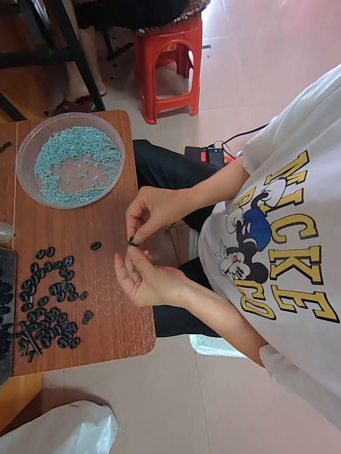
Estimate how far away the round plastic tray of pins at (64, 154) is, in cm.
41.0
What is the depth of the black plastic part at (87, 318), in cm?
35.4
